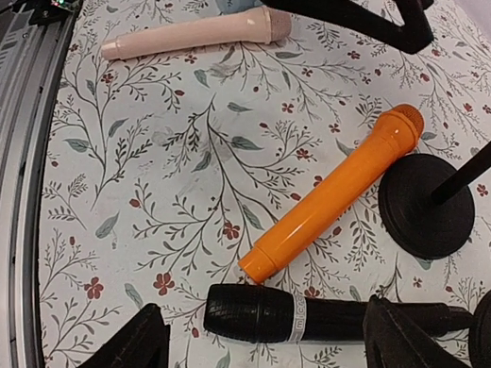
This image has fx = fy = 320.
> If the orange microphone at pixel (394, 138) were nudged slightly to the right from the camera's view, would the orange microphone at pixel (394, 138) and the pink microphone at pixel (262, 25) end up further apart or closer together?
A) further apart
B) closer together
A
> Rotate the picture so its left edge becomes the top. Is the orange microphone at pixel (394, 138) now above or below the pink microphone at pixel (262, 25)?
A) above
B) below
B
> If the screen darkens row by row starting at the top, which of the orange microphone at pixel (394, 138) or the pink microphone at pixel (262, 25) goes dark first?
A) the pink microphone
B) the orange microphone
A
